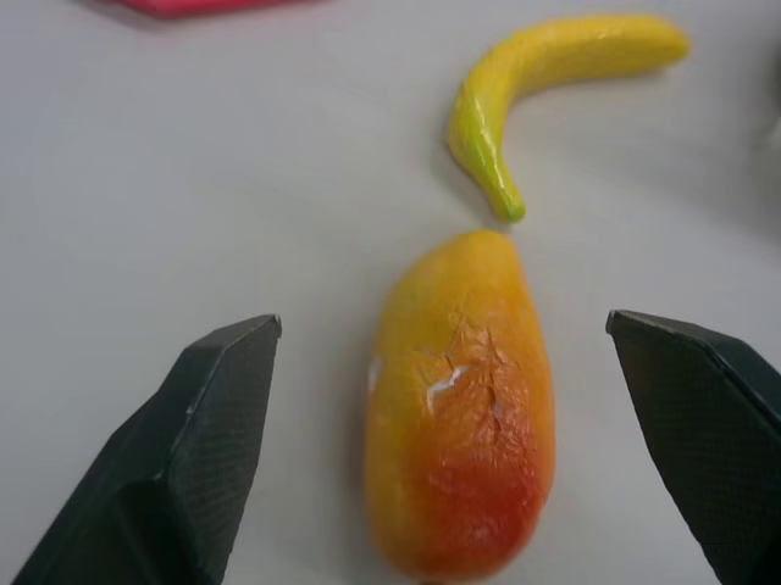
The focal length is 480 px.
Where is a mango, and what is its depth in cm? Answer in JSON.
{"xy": [459, 445], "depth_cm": 10.9}
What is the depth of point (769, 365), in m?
0.068
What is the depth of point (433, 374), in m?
0.118
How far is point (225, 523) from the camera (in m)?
0.069
